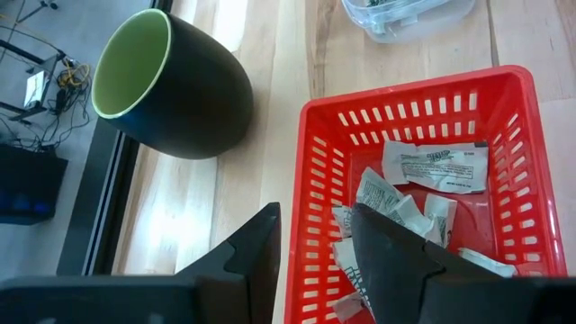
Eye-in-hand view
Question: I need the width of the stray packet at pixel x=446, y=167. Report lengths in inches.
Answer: About 1.1 inches across.

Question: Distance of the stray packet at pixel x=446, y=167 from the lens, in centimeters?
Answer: The stray packet at pixel x=446, y=167 sits about 17.5 centimeters away.

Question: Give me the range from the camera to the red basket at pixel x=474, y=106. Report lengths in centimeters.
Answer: About 15.5 centimeters from the camera.

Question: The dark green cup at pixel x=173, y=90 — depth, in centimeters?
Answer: It's 18.8 centimeters away.

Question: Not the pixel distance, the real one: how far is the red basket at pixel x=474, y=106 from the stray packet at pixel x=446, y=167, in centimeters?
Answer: Estimated: 3.9 centimeters.

